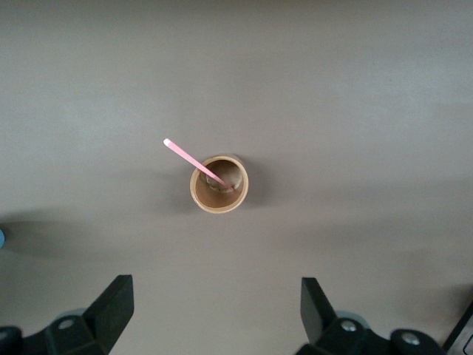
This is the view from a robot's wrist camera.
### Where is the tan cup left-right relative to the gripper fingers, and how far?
Left by 2.2 cm.

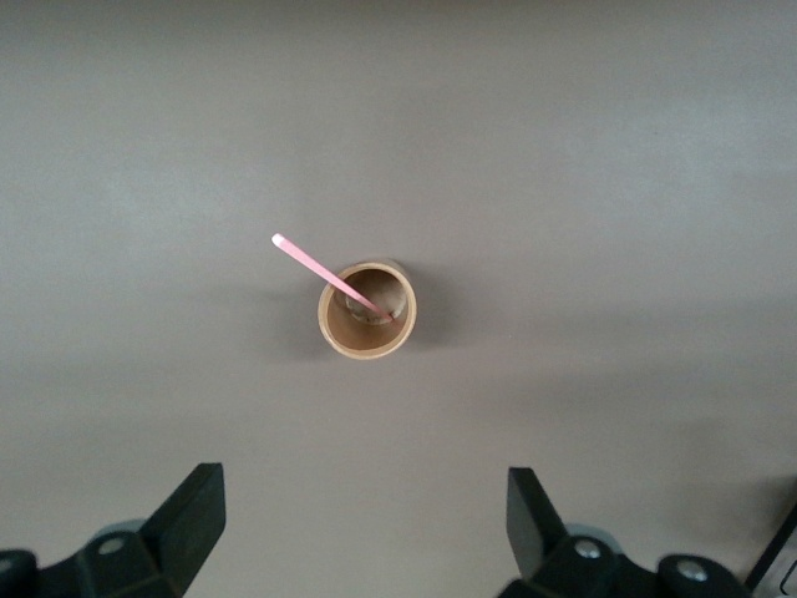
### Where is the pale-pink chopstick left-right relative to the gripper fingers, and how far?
Left by 2.6 cm.

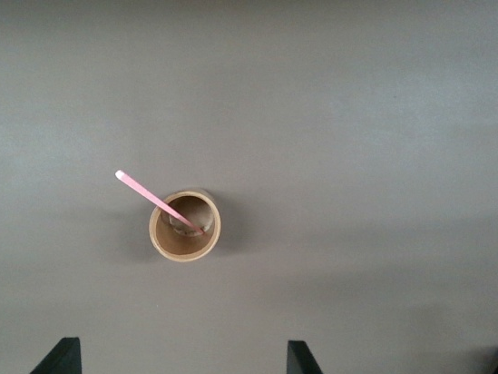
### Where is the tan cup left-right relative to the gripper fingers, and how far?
Left by 2.8 cm.

